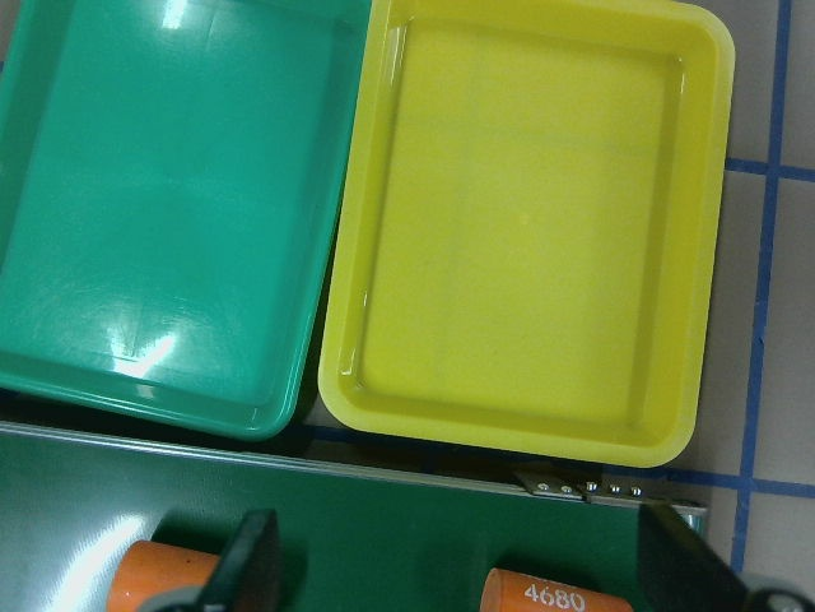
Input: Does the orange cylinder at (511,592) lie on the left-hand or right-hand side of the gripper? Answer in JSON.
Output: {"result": "right"}
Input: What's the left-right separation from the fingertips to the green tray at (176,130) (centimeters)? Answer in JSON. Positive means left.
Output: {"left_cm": 18.6}
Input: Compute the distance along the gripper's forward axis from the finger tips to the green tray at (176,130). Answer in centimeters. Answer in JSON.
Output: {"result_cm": 29.6}
